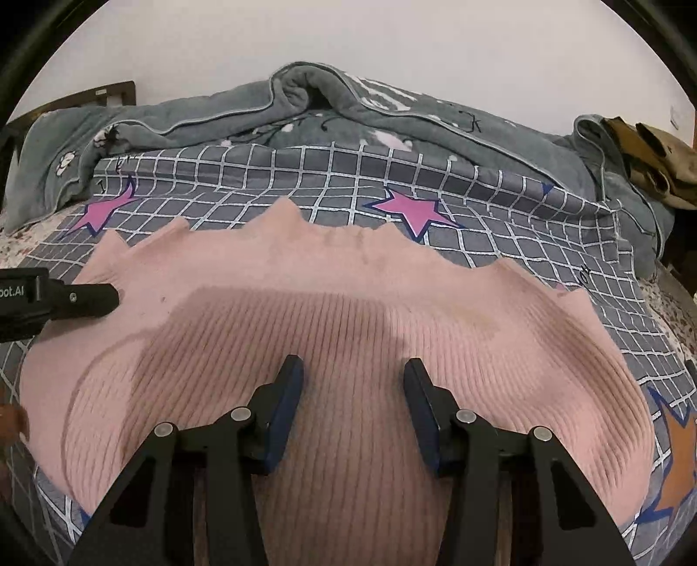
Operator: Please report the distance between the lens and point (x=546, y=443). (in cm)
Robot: 5.4 cm.
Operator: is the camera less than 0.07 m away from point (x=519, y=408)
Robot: No.
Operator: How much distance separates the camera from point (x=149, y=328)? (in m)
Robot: 0.111 m.
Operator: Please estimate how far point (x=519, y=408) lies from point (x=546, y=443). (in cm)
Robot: 5.1 cm.
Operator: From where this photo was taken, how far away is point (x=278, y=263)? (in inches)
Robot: 6.9 in.
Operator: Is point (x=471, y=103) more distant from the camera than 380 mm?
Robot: Yes.
